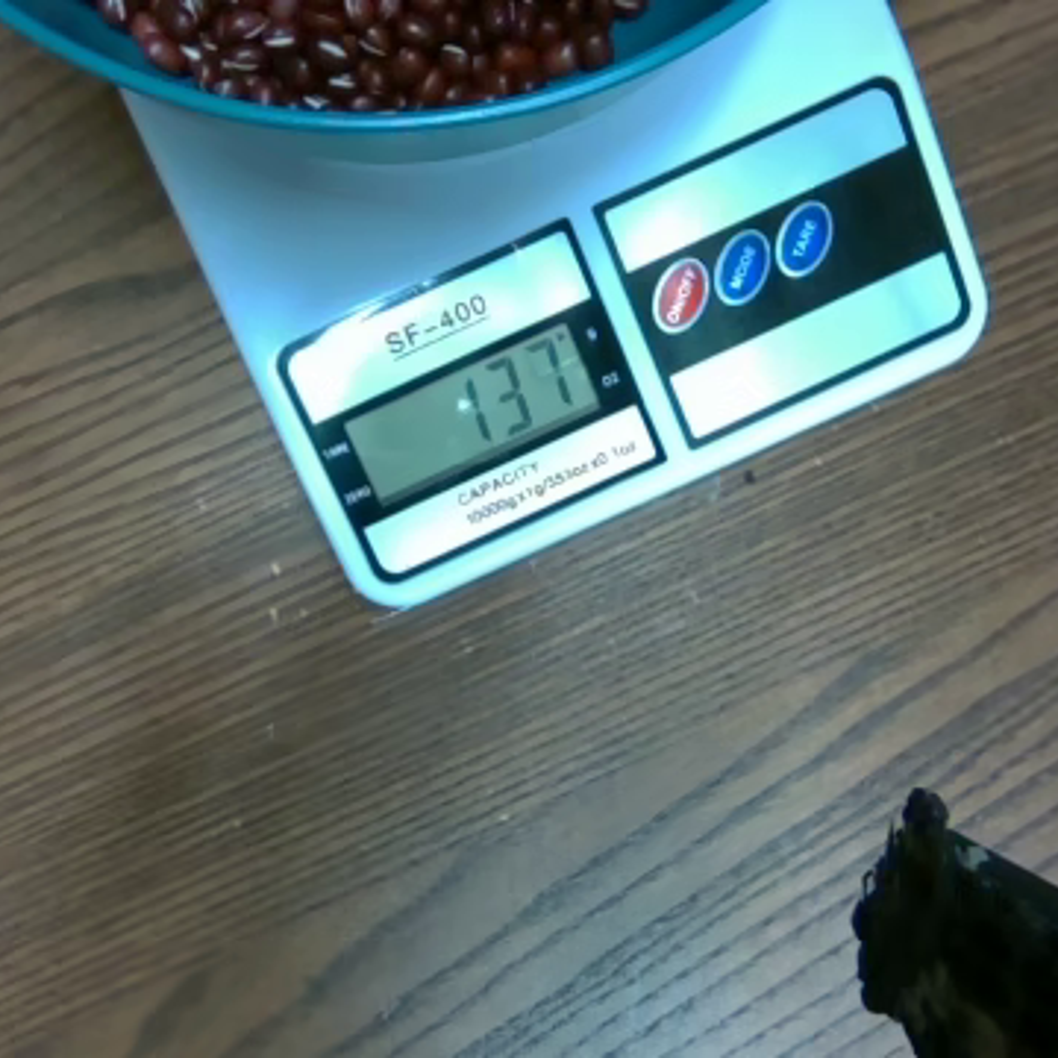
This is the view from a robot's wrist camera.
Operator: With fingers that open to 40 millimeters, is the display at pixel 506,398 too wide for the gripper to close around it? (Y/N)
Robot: N
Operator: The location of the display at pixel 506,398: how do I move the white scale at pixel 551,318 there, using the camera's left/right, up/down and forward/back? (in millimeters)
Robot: left 9, down 17, forward 2
